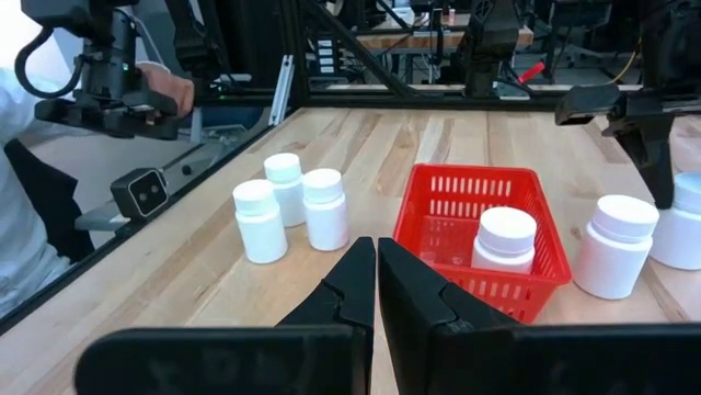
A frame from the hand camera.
Prompt: Explaining to a person looking back at the camera: is the bottle located at 259,218 on their right or left relative to the round white cap located at 507,224?
Response: Right

Prompt: If this photo were mirrored left-to-right, would the bottle located at 259,218 appear on the left or right of the round white cap located at 507,224?
Response: Right

